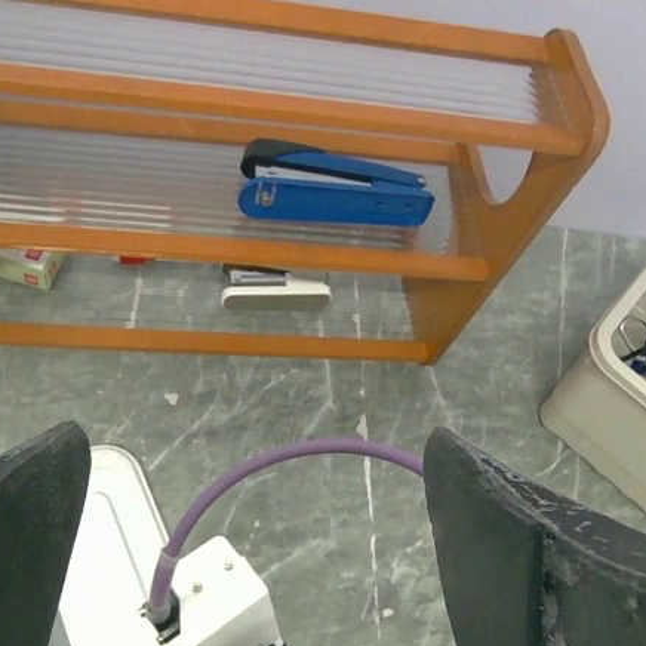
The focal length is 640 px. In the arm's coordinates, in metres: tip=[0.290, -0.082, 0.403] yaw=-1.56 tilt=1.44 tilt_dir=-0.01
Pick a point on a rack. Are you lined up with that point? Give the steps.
Rack: at (119, 92)
Spot straight below the gripper: (191, 604)
Error right in the picture ≈ -0.070 m
Error up in the picture ≈ 0.251 m
Picture right, in the arm's axes = (cos(yaw), sin(yaw)) = (cos(-1.56), sin(-1.56)) = (0.011, -1.000)
Picture up, in the arm's axes = (-sin(yaw), cos(yaw)) = (1.000, 0.011)
Move = error right × picture right + error up × picture up = -0.070 × (0.011, -1.000) + 0.251 × (1.000, 0.011) = (0.250, 0.073) m
Goal = tip + move = (0.290, -0.082) + (0.250, 0.073) = (0.540, -0.009) m
Length of the move = √(0.250² + 0.073²) = 0.260 m
Lined up (within 0.02 m)? 0.260 ≥ 0.02, so no
